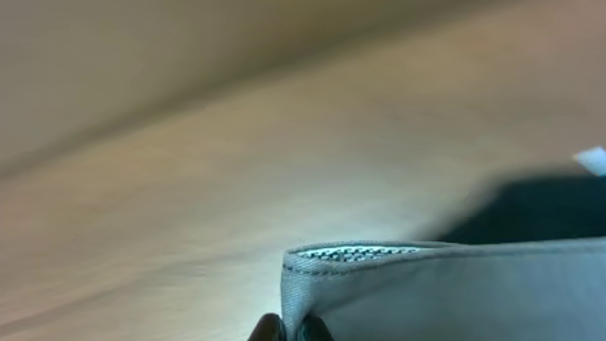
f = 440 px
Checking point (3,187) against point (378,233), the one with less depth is point (378,233).
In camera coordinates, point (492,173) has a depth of 15.2 in.
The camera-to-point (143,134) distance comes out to 18.0 in.
